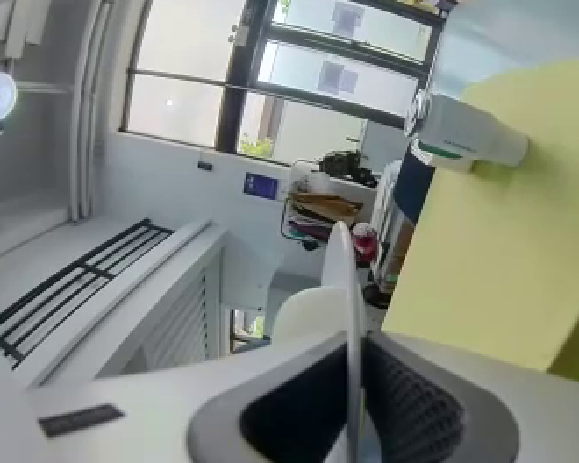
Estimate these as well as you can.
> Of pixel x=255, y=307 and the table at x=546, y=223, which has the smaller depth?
The table at x=546, y=223
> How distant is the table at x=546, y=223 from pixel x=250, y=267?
3.92 m
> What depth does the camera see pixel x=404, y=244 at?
2.26 m
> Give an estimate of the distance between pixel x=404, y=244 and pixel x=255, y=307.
2.83 m
